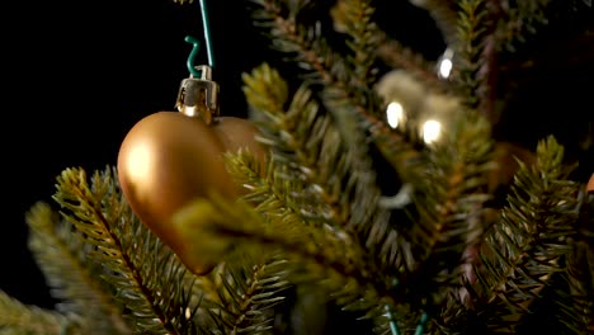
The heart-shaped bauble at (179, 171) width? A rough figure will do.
5 cm.

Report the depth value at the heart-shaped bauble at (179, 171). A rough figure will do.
36 cm.

